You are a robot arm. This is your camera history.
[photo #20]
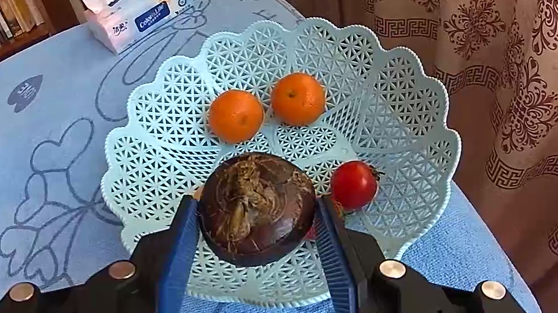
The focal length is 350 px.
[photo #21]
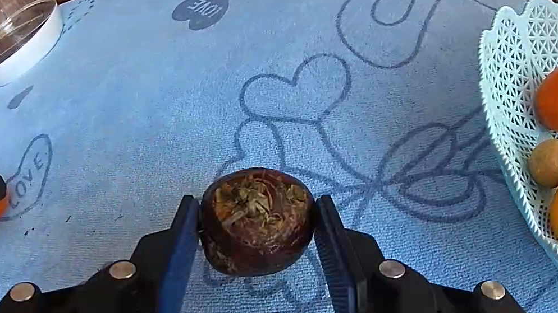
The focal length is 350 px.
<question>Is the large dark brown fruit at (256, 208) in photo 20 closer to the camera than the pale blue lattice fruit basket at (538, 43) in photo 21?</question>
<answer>yes</answer>
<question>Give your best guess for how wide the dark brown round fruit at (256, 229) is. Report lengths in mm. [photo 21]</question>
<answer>36</answer>
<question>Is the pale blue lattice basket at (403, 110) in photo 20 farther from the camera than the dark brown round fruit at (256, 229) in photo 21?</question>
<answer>yes</answer>
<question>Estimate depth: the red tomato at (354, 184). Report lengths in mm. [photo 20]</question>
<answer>193</answer>
